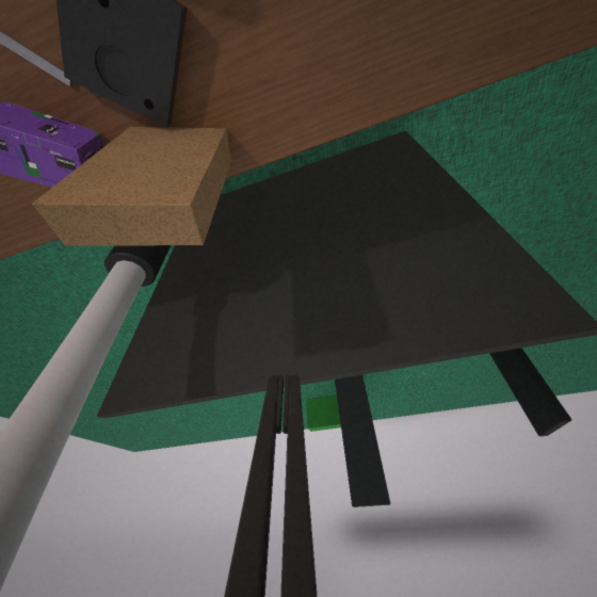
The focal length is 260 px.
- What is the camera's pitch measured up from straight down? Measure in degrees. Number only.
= 48
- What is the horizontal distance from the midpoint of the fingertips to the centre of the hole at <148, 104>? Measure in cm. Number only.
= 17.0
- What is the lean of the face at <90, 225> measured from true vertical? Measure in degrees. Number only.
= 90
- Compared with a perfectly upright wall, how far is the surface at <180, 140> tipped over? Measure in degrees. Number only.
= 0
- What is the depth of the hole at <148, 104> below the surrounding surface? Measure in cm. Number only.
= 1.2
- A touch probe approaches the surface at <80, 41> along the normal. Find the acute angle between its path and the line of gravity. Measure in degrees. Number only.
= 0
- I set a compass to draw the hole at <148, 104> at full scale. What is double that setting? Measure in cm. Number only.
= 1.1
